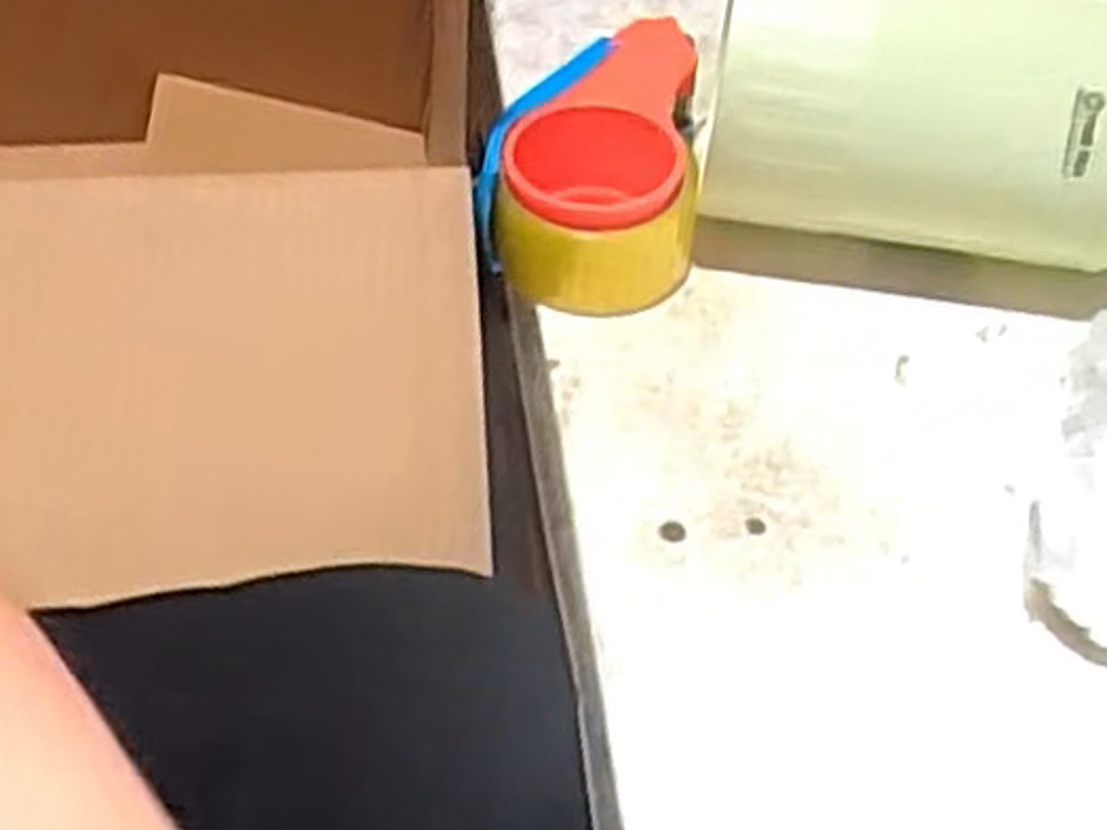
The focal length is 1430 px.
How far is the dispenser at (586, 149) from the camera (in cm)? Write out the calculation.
Opposite edges: (629, 23), (629, 315)
Physical size ≈ 13.3 cm
Size in pixels = 315 − 23 = 292 px
Depth = focal length × physical size ÷ size in pixels = 1430 × 13.3 ÷ 292 = 65.1 cm
